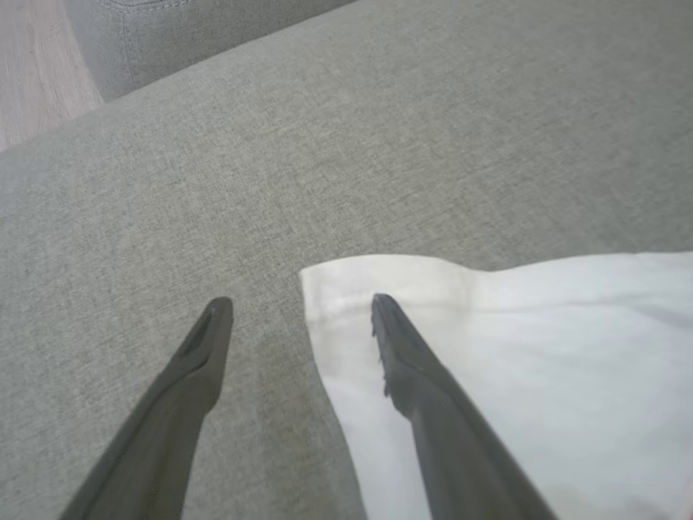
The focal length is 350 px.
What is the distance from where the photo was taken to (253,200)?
134 millimetres

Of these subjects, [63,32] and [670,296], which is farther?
[63,32]

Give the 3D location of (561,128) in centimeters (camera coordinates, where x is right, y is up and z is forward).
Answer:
(8.2, 5.0, 14.6)

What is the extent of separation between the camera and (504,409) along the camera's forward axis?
0.104 meters

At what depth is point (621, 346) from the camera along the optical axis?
110mm

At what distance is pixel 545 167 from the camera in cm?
13.9

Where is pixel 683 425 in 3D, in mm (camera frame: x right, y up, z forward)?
(97, -48, 107)

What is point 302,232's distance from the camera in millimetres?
128

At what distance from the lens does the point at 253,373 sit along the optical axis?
0.109 metres

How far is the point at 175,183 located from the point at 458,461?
0.440 feet

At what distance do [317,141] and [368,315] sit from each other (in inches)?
2.93

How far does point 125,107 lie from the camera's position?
0.539ft

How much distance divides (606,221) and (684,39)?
111 mm

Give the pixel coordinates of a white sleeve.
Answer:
(523, 347)

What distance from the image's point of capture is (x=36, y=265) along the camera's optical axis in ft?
0.407

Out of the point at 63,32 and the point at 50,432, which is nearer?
the point at 50,432

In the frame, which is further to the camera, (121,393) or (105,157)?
(105,157)

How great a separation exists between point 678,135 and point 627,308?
81mm
